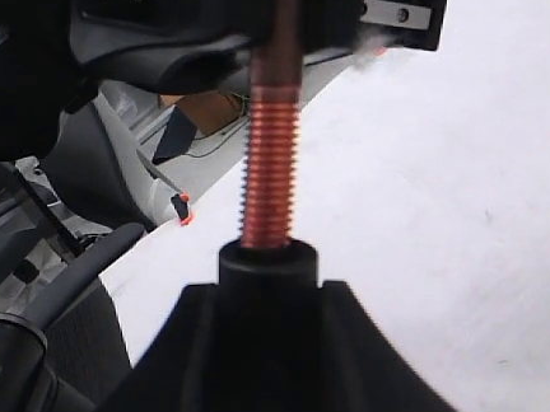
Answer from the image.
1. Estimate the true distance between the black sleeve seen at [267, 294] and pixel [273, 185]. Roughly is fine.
2 centimeters.
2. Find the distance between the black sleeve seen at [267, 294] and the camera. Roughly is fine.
10 centimeters.
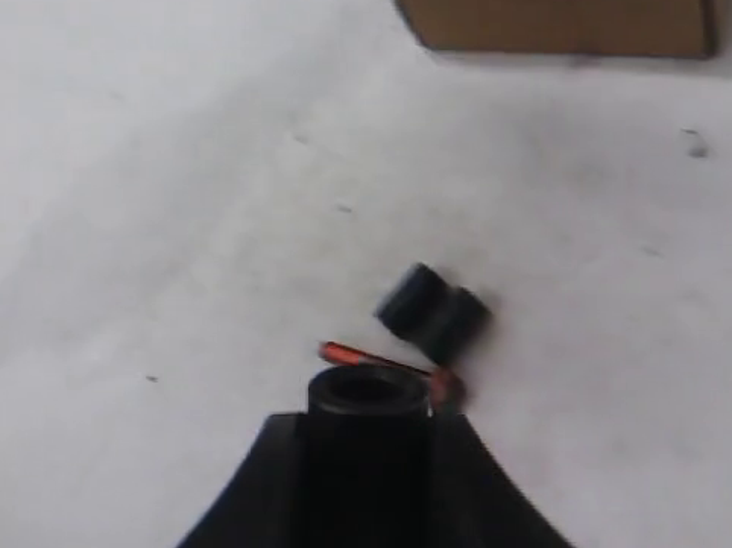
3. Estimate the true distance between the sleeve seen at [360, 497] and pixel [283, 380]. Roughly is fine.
21 centimeters.
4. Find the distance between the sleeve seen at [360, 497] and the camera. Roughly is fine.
10 centimeters.
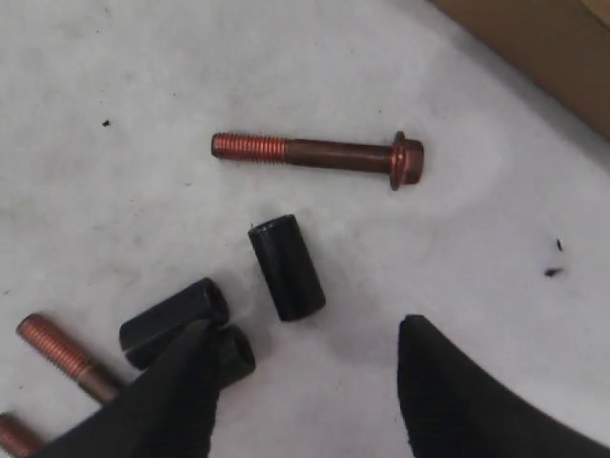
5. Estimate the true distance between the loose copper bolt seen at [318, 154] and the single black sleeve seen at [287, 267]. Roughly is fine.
4 centimeters.
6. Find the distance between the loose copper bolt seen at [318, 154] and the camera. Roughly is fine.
16 centimeters.
